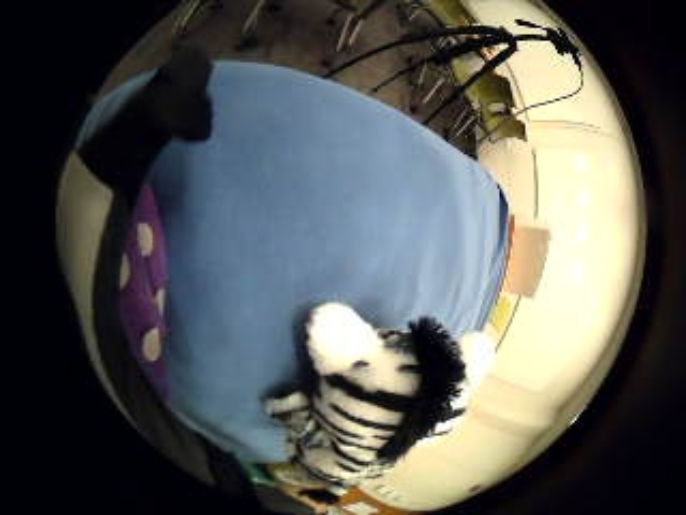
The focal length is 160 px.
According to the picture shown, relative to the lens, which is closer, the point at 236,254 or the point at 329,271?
the point at 236,254

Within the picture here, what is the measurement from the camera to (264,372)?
65 mm

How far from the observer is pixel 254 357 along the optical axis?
0.062m

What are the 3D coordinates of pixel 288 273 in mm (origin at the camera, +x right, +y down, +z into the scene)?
(-26, 11, 67)

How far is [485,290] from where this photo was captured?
230mm

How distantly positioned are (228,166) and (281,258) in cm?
4.4

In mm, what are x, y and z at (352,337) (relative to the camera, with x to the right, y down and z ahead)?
(2, 42, 70)

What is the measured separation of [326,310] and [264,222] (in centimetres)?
4.8

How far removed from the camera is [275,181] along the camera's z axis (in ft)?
0.200

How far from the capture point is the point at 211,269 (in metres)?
0.051

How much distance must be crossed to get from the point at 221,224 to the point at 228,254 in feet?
0.039

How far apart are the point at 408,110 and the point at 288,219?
4.844 ft

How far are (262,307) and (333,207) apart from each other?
0.055 metres

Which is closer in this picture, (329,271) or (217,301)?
(217,301)

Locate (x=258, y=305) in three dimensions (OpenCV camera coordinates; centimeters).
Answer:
(-3.8, 2.5, 6.1)

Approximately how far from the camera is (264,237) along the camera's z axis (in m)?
0.061

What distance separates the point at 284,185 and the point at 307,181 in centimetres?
1.1

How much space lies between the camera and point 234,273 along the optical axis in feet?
0.182

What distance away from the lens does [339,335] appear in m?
0.069

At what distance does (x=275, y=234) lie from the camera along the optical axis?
0.063 meters
